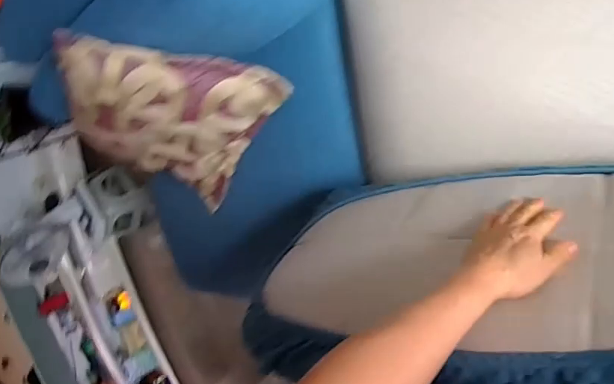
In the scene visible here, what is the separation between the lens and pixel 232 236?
44.08 inches

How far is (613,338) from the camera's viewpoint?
1.093 feet

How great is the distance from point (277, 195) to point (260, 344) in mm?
376

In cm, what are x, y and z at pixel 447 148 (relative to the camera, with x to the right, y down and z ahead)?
(21.9, -6.8, 70.1)

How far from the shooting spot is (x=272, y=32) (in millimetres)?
839

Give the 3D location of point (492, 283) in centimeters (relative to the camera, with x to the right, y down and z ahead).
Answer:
(17.1, 8.7, 40.2)

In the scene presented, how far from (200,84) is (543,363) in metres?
0.724

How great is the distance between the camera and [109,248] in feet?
8.515

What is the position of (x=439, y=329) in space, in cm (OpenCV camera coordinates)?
(11.1, 12.0, 37.7)

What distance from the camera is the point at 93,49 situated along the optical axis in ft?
2.354

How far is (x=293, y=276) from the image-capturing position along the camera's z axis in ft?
2.185

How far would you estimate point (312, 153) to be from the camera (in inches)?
35.95

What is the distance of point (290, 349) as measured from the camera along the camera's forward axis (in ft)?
1.964

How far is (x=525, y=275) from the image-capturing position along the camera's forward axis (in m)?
0.413
